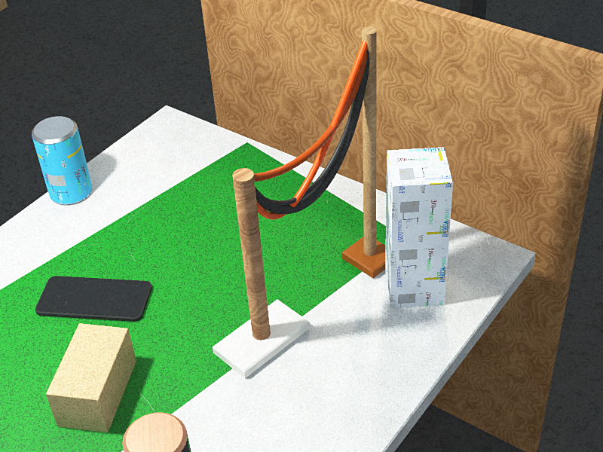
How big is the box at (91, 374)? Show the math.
Actual size ≈ 12.6 cm
Edge pixels: (71, 427), (111, 327)
Apparent size = √((111 - 71)² + (427 - 327)²) = 108 px
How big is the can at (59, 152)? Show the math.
Actual size ≈ 13.2 cm
Edge pixels: (51, 117), (72, 203)
Apparent size = √((72 - 51)² + (203 - 117)²) = 89 px
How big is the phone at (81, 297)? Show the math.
Actual size ≈ 14.8 cm
Edge pixels: (41, 295), (147, 301)
Apparent size = √((147 - 41)² + (301 - 295)²) = 106 px
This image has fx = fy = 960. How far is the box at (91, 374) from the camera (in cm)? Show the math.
Depth = focal length · actual size / apparent size = 960 · 12.6 / 108 = 112.0 cm
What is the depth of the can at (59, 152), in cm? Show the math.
Depth = focal length · actual size / apparent size = 960 · 13.2 / 89 = 142.4 cm
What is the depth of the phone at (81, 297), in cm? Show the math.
Depth = focal length · actual size / apparent size = 960 · 14.8 / 106 = 134.0 cm
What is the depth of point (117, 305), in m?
1.28
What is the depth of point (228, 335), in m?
1.22
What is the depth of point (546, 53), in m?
1.29
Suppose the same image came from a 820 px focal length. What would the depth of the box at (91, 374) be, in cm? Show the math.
Depth = focal length · actual size / apparent size = 820 · 12.6 / 108 = 95.7 cm
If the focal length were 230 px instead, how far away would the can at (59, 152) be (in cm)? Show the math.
Depth = focal length · actual size / apparent size = 230 · 13.2 / 89 = 34.1 cm
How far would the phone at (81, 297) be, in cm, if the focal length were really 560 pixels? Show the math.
Depth = focal length · actual size / apparent size = 560 · 14.8 / 106 = 78.2 cm
